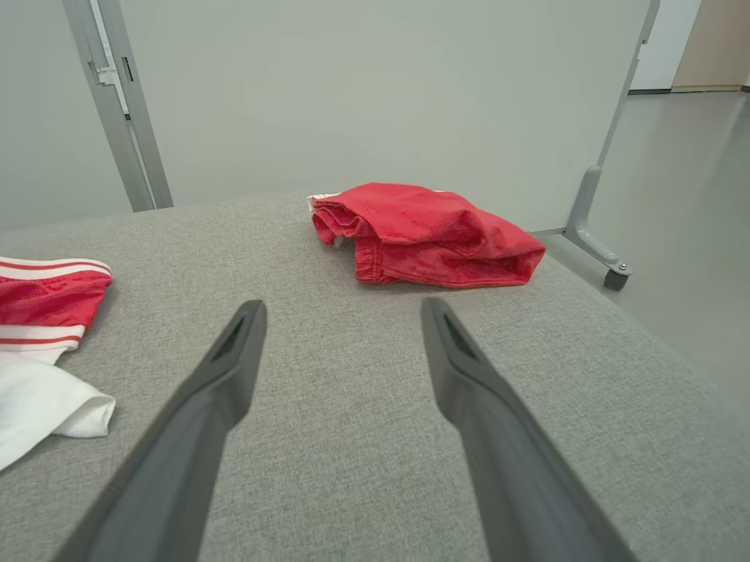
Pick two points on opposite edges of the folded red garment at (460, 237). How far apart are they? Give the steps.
Physical size: about 18.1 cm
Edges: (316, 229), (539, 242)
Apparent size = sqrt((539 - 316)^2 + (242 - 229)^2) = 223 px
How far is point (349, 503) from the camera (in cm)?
17.7
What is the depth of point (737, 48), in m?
2.677
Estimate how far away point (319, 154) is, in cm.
75.4
